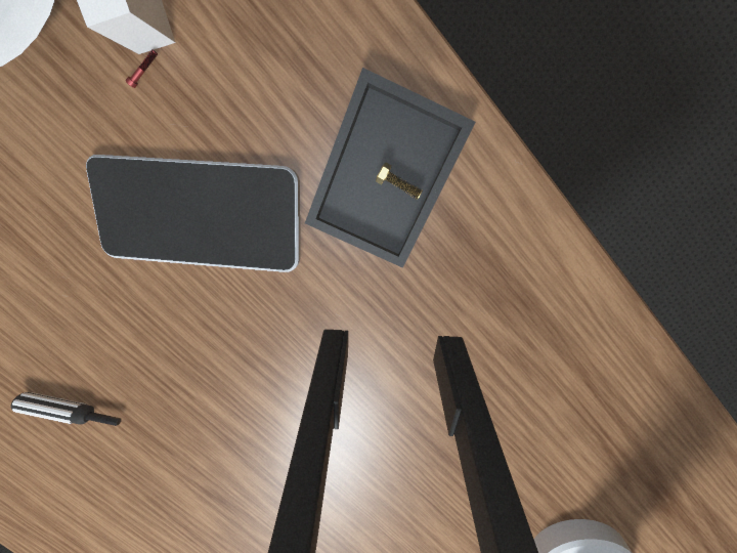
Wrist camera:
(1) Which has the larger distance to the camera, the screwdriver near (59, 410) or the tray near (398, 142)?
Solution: the screwdriver
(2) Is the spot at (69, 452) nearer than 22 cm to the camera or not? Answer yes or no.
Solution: no
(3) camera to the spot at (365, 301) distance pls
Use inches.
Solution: 9.5 in
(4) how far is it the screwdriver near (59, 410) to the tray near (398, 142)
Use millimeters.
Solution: 387 mm
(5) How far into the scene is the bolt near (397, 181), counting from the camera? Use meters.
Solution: 0.204 m
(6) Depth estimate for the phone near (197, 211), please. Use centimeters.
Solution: 22.5 cm
